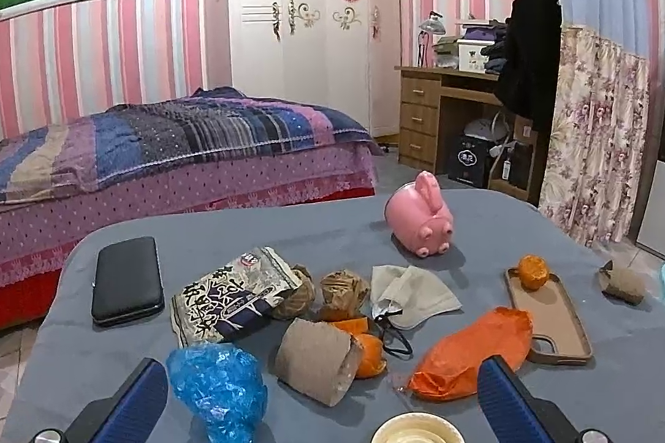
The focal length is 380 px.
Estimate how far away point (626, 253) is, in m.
1.467
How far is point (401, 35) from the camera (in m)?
2.932
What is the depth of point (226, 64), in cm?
242.5
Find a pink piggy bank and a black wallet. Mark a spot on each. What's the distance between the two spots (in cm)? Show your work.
Pink piggy bank: pixel (417, 212), depth ≈ 43.3 cm
Black wallet: pixel (127, 290), depth ≈ 36.5 cm
Difference in the image plane ≈ 32.9 cm
Depth difference = 43.3 − 36.5 = 6.8 cm
Straight-line distance = √(difference in the image plane² + depth difference²) = √(32.9² + 6.8²) = 33.6 cm
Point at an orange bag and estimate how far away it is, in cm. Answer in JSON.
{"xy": [444, 373], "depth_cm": 26.3}
